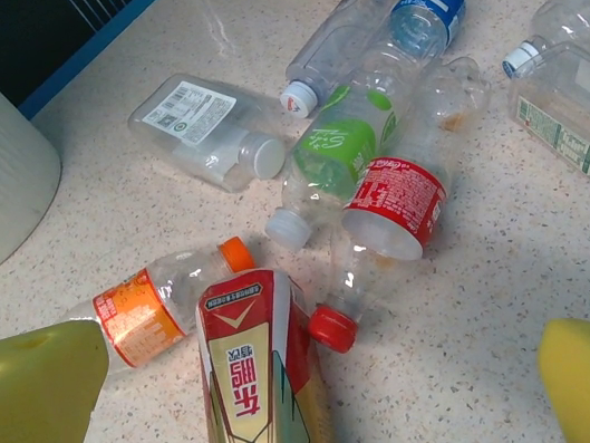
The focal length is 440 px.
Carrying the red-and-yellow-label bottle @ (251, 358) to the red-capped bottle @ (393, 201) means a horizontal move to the right in the frame.
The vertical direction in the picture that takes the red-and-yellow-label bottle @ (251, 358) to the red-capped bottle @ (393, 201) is up.
